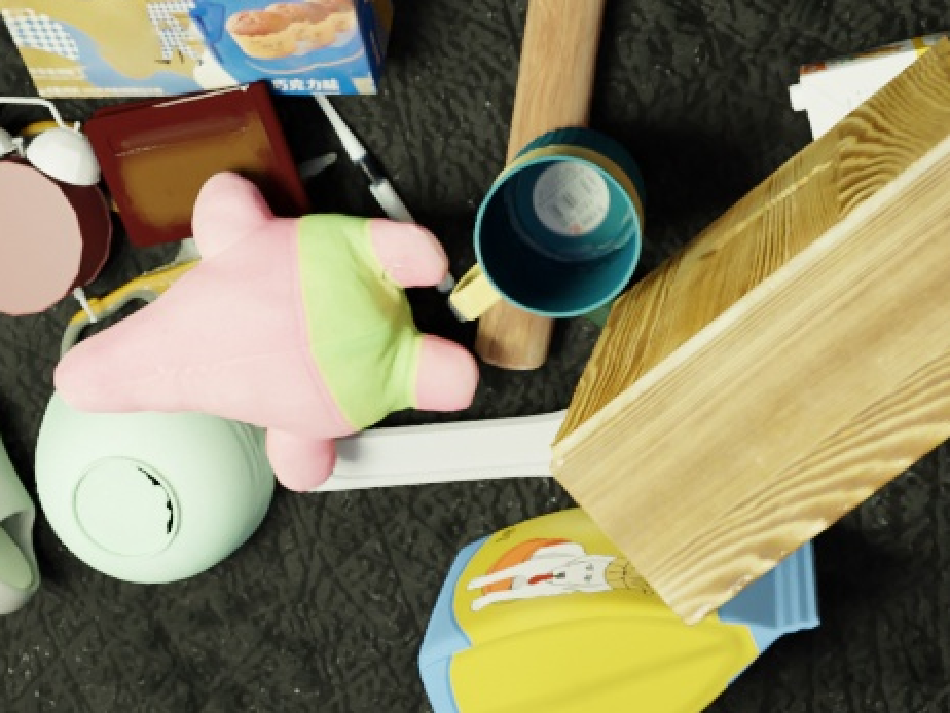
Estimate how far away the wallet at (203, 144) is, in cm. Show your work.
Edge pixels: (103, 180), (286, 138)
Actual size parallel to the image plane ≈ 10.7 cm
Size in the image = √((286 - 103)² + (180 - 138)²) = 188 px
Focal length ≈ 1890 px
Depth = focal length × actual size / size in the image = 1890 × 10.7 / 188 = 107.6 cm
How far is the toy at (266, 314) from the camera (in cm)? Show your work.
Edge pixels: (56, 390), (477, 367)
Actual size parallel to the image plane ≈ 23.6 cm
Size in the image = √((477 - 56)² + (390 - 367)²) = 422 px
Depth = focal length × actual size / size in the image = 1890 × 23.6 / 422 = 105.7 cm
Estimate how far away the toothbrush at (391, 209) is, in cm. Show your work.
Edge pixels: (321, 95), (468, 323)
Actual size parallel to the image plane ≈ 15.7 cm
Size in the image = √((468 - 321)² + (323 - 95)²) = 271 px
Depth = focal length × actual size / size in the image = 1890 × 15.7 / 271 = 109.5 cm
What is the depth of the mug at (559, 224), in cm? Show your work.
Edge pixels: (472, 227), (643, 227)
Actual size parallel to the image plane ≈ 8.9 cm
Size in the image = 643 - 472 = 171 px
Depth = focal length × actual size / size in the image = 1890 × 8.9 / 171 = 98.4 cm
